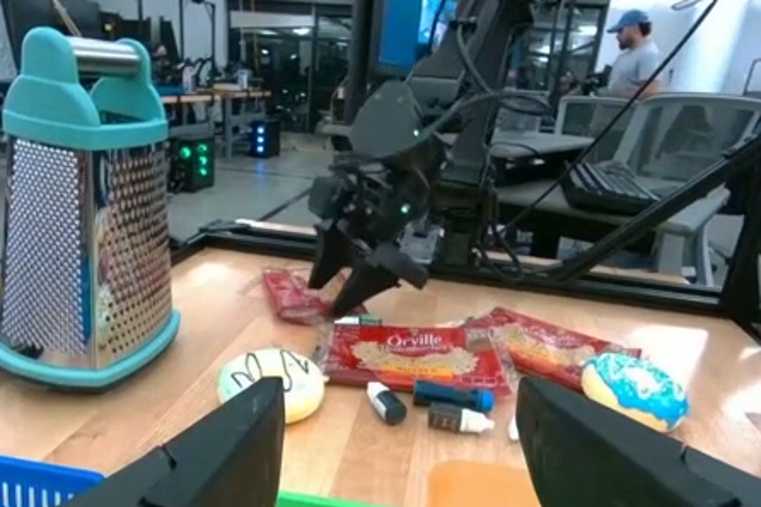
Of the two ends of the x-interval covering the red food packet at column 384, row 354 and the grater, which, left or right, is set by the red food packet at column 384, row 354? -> right
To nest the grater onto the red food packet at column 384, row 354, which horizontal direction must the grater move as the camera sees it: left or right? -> right
